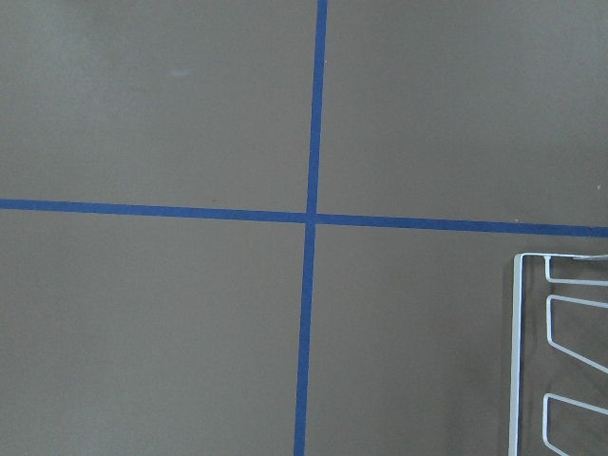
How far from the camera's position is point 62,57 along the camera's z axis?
46.0cm

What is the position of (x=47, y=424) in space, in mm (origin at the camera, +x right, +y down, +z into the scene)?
(-249, 188, 425)

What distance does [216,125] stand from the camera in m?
0.446

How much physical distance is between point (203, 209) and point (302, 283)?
0.403 feet

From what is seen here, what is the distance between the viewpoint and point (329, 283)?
16.82 inches

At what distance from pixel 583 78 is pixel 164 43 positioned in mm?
425

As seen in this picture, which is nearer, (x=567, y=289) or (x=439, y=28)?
(x=567, y=289)

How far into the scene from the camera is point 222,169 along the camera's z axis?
1.450 ft

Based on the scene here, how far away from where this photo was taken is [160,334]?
16.89 inches

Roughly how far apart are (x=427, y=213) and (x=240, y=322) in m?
0.211

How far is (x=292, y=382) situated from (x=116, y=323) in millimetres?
181

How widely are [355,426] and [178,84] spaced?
1.247ft

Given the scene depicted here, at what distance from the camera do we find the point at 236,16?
0.456m

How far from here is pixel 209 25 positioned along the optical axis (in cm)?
45.7

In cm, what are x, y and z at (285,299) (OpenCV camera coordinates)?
(-1.8, 6.8, 42.8)

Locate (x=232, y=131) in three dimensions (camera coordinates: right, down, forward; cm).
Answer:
(-7.2, -9.9, 44.5)

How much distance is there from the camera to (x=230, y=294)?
1.411ft

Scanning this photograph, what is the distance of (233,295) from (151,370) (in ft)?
0.350

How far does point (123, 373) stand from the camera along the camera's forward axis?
1.401 feet
